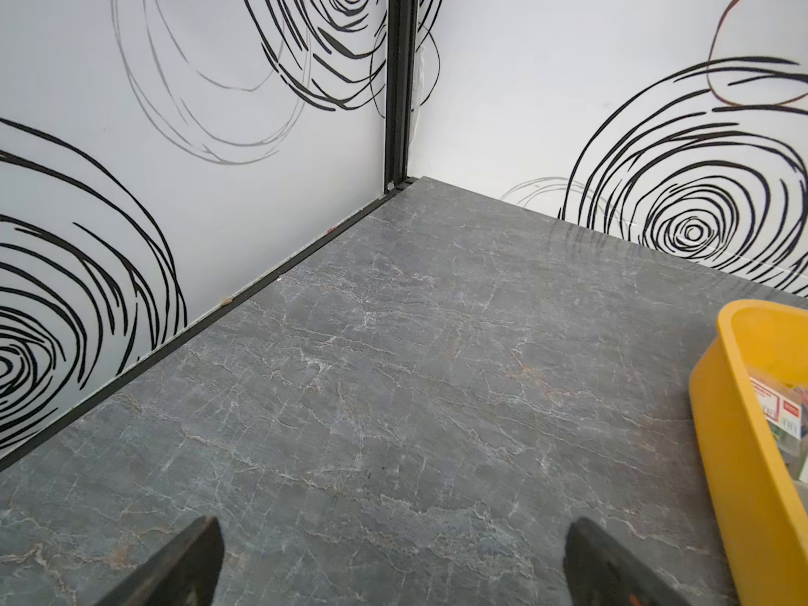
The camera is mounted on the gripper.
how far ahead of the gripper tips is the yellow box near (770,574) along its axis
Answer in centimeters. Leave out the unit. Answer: 4.2
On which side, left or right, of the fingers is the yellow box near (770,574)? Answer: right
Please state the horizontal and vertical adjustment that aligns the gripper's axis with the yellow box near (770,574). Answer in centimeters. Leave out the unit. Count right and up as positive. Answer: 18.4, -9.3
